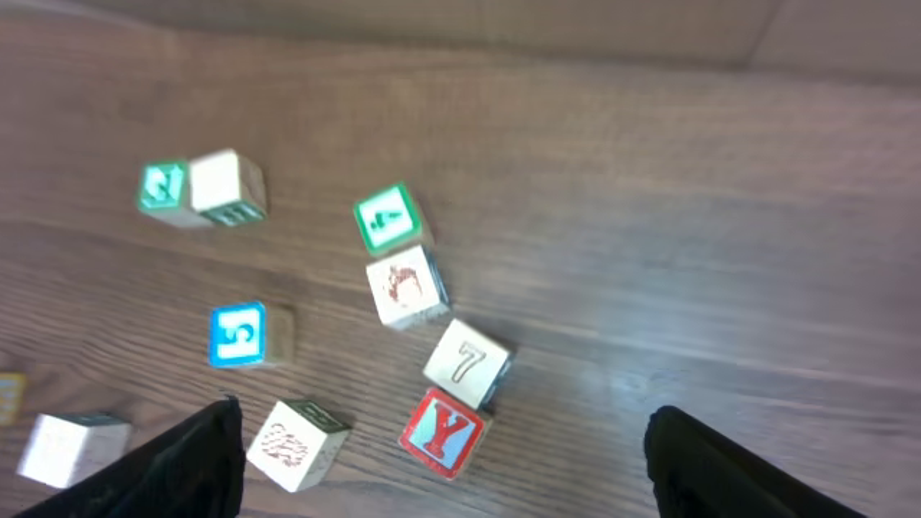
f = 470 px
Query: If the photo is revealed on screen with a downward wipe, which of the white-faced cube @ (302, 436) or the owl cube @ (251, 340) shows up first?
Result: The owl cube
Query: Would a person facing the camera need to reach to their right to get the owl cube @ (251, 340)?
Result: Yes
Query: Suppose a pointer is wrongly resting on the white-faced cube @ (302, 436) instead of the red-edged cube @ (446, 429). To fix it, should it slide right or left in the picture?
Result: Right
Query: Would cropping away the left half of this picture keep the owl cube @ (251, 340) in view?
Result: No
Query: Which direction, right or left, do you sweep the white-faced cube @ (302, 436) to get it closer to the gripper, as the camera sees it?
Result: Right
Query: Does a band rising from the image's bottom edge touch the red-edged cube @ (446, 429) before it touches the owl cube @ (251, 340)?
Result: Yes
